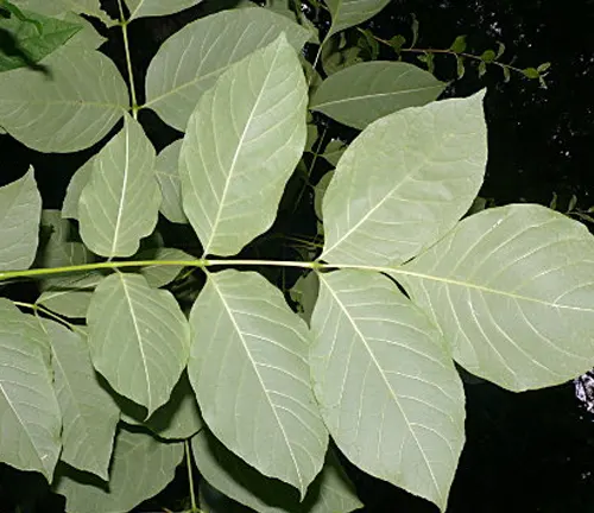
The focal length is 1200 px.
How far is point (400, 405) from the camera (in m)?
0.542
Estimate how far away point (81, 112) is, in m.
0.686
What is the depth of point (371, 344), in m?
0.550
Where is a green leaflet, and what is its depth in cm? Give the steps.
Location: (257, 377)
Endpoints: (219, 272), (302, 495)
Span in the image = sqrt((302 - 219)^2 + (495 - 272)^2) = 238 px
Real span: about 11.0 cm
Distance from the camera = focal length * real span / span in the image = 1200 * 11.0 / 238 = 55.5 cm
